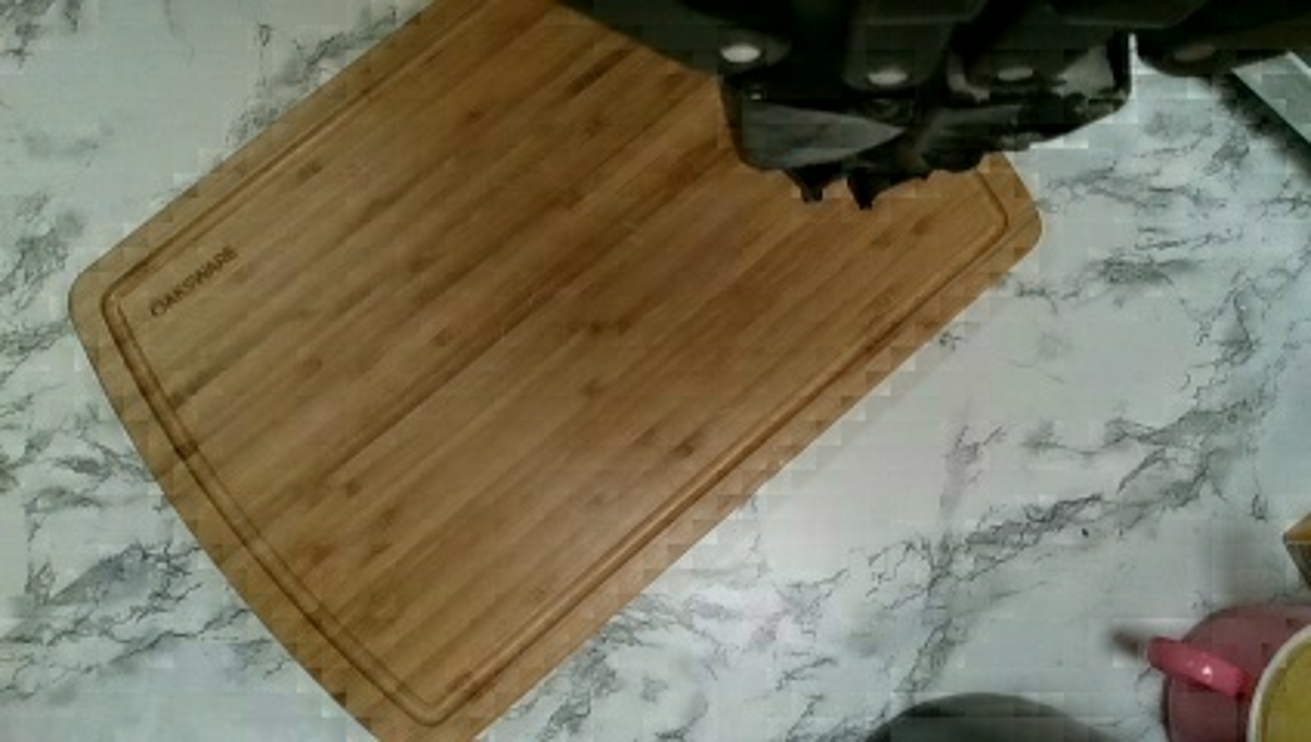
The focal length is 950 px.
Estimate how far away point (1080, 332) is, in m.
0.48
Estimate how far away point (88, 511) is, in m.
0.45
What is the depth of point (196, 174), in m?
0.49
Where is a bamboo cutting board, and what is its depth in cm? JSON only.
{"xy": [527, 357], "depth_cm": 45.9}
